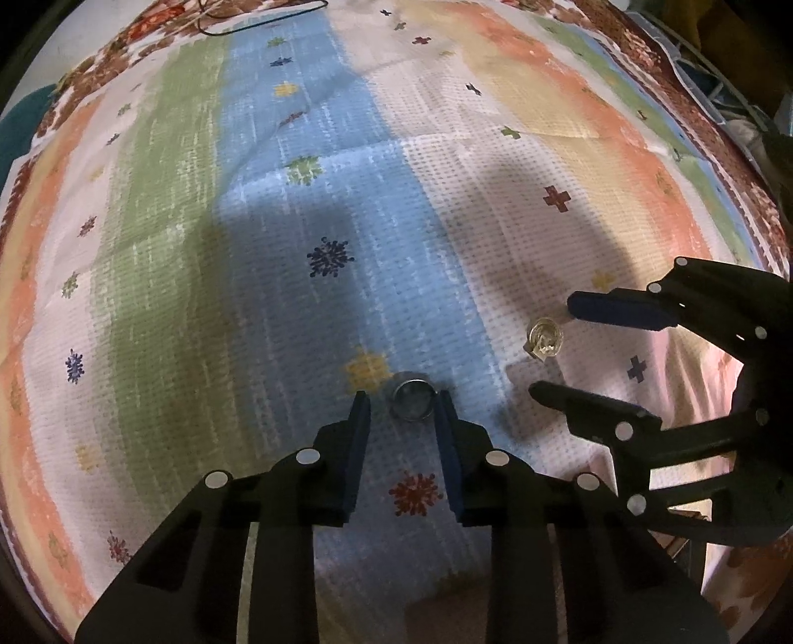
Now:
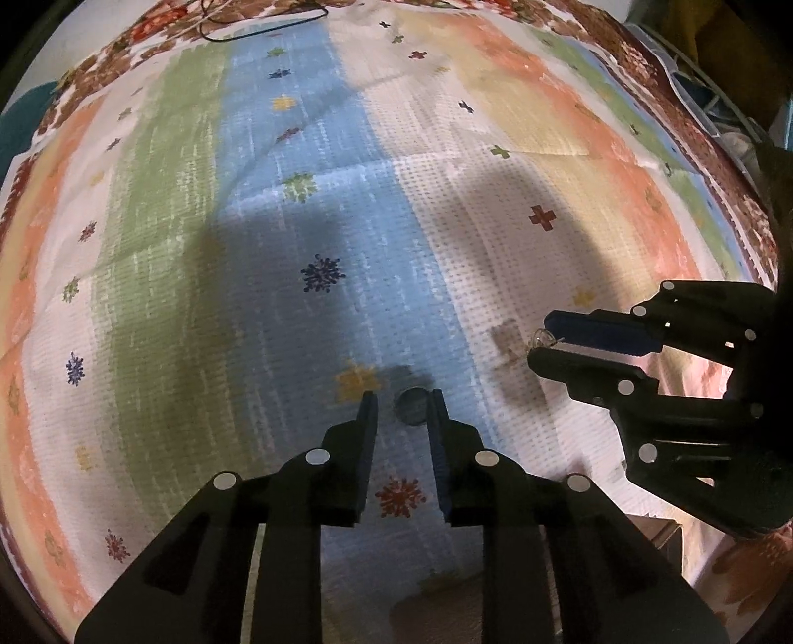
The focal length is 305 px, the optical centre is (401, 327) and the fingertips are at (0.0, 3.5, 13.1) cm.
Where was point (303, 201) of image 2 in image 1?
[308, 184]
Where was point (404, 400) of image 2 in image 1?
[419, 389]
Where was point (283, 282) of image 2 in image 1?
[288, 267]
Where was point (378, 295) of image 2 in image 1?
[390, 278]
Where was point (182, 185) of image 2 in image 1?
[182, 173]
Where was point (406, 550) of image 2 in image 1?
[421, 550]
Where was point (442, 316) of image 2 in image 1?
[458, 299]
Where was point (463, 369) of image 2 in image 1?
[481, 355]
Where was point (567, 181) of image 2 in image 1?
[579, 163]
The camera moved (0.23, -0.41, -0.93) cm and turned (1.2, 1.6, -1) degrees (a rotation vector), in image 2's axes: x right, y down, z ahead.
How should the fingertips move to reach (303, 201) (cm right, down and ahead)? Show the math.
Same point in image 1: (308, 184)
Lens distortion: too large to triangulate
Depth ≈ 16.0 cm
Right of the camera ≈ -5.7 cm
Down from the camera ≈ -7.3 cm
From the fingertips = (right, down, depth) - fingertips = (-5.7, -7.3, 16.0) - (0.0, 3.5, 13.1) = (-5.7, -10.8, 2.9) cm
Would closing now pinch that exact spot? no
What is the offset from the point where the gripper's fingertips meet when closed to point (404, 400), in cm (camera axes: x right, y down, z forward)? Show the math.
Same point in image 1: (419, 389)
Lens distortion: small
With the camera's turn undone = (419, 389) rotated by (-1.2, -1.6, 1) degrees = (409, 396)
Shift in x = 409 - 404 = 5 px, too small to triangulate
Depth ≈ 14.0 cm
Right of the camera = (x - centre x) × depth / focal length = (404 - 401) × 14.0 / 305 = 0.1 cm
Down from the camera = (y - centre y) × depth / focal length = (400 - 327) × 14.0 / 305 = 3.4 cm
From the fingertips = (right, down, depth) - fingertips = (0.1, 3.4, 14.0) - (0.0, 3.5, 13.1) = (0.1, -0.1, 0.9) cm
Would closing now pinch that exact spot? maybe
